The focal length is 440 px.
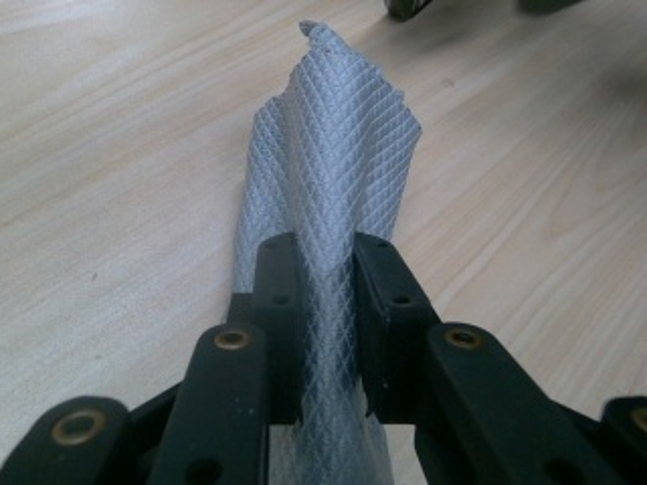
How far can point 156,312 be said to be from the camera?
136 mm

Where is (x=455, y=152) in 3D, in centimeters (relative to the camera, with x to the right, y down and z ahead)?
(5.8, -4.0, 20.0)

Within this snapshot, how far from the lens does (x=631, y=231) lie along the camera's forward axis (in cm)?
21.1

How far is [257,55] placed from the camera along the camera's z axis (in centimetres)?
18.9

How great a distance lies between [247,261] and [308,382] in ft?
0.147

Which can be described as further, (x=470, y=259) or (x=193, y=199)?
(x=470, y=259)

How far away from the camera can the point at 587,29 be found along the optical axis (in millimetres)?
267

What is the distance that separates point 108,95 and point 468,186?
0.495 feet

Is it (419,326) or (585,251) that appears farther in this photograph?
(585,251)

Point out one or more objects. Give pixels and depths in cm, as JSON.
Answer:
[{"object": "cloth", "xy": [338, 142], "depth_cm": 9.6}]

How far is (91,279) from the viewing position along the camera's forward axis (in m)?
0.134

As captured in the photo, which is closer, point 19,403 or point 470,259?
point 19,403

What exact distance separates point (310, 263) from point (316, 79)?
42 mm

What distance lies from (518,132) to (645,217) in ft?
0.230

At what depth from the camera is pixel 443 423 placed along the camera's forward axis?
67mm

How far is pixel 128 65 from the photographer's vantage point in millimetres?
168

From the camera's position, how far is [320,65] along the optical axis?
101mm

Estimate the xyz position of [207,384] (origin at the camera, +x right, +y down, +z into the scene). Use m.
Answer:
(-0.016, 0.020, 0.059)
